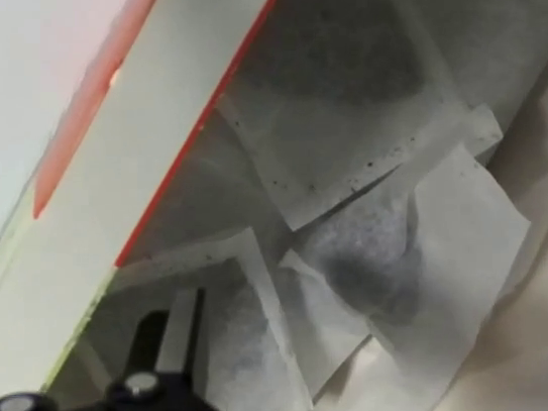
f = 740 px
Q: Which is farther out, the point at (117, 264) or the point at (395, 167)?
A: The point at (395, 167)
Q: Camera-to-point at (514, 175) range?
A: 8.9 inches
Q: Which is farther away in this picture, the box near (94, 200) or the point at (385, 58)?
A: The point at (385, 58)
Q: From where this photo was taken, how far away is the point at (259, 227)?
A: 8.4 inches
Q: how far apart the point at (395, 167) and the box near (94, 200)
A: 3.9 inches
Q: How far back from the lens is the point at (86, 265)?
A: 6.2 inches
